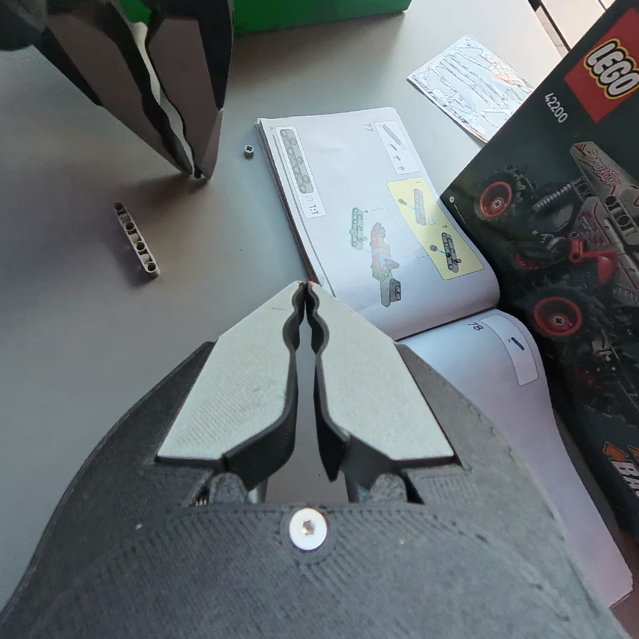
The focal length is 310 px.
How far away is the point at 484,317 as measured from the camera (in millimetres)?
230

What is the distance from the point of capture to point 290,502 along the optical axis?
179 mm

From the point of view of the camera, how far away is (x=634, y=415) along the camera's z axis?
0.183 meters

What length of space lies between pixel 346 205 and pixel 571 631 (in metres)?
0.230

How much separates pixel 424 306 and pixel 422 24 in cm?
31.2

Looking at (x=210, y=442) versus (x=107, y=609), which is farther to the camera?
(x=210, y=442)

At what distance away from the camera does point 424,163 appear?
268mm

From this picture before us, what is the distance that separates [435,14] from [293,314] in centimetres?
40.5

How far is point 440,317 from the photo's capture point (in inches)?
8.72

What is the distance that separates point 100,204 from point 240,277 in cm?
10.5

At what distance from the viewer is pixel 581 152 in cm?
16.3

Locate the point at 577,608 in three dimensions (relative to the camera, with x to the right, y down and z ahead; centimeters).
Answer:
(3.7, 4.2, 4.8)

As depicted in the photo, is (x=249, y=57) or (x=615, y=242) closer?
(x=615, y=242)

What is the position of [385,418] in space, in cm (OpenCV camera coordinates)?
(1.5, 2.3, 7.4)

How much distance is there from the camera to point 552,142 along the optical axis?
0.172 metres

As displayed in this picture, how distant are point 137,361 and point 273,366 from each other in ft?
0.440

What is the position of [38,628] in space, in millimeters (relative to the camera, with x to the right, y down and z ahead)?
(-36, 40, 39)

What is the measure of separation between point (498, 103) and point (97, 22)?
13.14 inches

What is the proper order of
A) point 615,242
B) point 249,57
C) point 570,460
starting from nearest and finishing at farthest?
point 615,242 → point 570,460 → point 249,57

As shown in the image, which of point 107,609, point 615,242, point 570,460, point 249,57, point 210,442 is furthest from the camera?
point 249,57

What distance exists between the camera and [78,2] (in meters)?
0.117

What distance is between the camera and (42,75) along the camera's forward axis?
0.709 ft

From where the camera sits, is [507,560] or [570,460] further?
[570,460]
